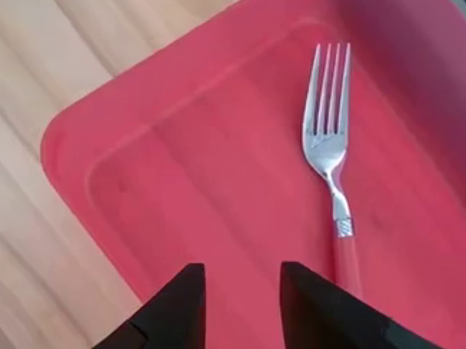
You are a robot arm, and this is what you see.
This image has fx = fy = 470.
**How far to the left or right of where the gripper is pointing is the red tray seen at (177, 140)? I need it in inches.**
left: 1.0 inches

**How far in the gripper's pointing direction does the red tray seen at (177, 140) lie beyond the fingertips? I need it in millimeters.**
139 millimeters

